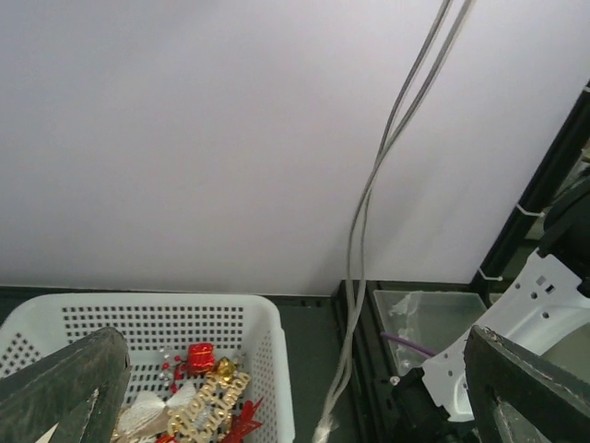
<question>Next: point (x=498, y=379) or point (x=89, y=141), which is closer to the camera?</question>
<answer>Point (x=498, y=379)</answer>
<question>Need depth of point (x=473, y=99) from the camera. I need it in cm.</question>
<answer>~52.5 cm</answer>
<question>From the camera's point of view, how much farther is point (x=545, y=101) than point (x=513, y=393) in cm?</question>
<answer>~46.4 cm</answer>
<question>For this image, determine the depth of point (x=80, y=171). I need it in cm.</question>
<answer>~53.9 cm</answer>
